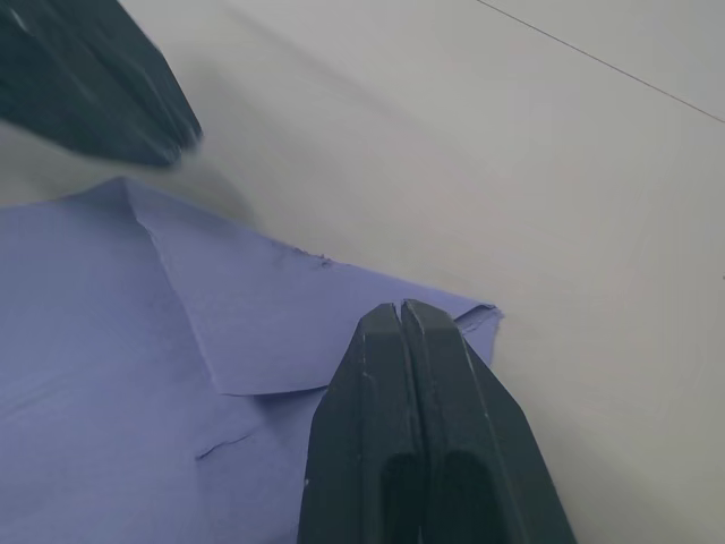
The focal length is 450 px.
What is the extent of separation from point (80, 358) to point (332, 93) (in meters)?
0.117

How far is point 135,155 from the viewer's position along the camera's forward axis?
0.313 feet

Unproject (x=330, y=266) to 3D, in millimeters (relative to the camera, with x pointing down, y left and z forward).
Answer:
(0, 8, 112)

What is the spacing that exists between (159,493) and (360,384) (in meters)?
0.047

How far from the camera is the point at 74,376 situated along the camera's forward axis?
0.094 metres

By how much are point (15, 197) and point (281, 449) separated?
0.347ft

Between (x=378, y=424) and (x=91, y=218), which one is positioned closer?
(x=378, y=424)

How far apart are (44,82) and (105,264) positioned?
43 millimetres

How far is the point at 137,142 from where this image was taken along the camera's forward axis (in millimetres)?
94

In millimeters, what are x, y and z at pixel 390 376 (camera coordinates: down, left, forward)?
(16, -4, 66)

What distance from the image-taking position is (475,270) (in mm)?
119

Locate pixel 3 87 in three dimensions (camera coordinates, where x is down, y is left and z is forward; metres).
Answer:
(-0.033, 0.066, 0.081)

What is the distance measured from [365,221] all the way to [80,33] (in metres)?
0.077

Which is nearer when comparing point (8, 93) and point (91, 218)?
point (8, 93)

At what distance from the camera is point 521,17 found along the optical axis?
19.7 cm

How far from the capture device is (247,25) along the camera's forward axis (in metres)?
0.182

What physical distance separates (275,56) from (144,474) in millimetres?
150

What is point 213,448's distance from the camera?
8.5 cm

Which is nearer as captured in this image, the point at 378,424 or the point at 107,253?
the point at 378,424

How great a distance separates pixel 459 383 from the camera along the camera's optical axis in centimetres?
6.5

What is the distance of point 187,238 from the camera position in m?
0.113
